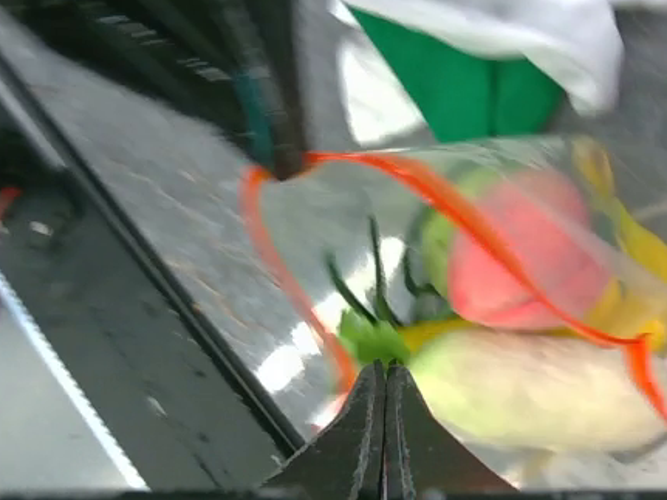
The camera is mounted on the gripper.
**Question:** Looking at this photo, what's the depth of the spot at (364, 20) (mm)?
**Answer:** Estimated at 404 millimeters.

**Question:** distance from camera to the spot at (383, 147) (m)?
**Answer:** Roughly 0.459 meters from the viewpoint.

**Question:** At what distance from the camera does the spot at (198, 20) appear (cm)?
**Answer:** Around 15.1 centimeters.

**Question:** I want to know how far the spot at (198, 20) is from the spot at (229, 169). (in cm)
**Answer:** Roughly 36.2 centimeters.

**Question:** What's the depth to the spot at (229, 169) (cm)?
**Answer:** Roughly 50.8 centimeters from the viewpoint.

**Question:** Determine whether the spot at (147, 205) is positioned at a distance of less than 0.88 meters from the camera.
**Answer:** Yes

